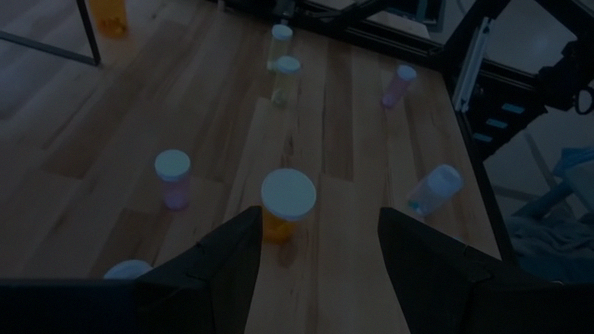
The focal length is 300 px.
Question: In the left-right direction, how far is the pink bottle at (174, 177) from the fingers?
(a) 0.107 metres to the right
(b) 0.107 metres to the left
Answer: (b)

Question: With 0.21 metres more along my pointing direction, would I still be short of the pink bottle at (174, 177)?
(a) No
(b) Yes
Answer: (a)

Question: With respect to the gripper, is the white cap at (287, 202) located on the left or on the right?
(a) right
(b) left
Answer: (b)

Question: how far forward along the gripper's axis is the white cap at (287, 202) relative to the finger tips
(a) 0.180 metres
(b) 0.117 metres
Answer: (b)

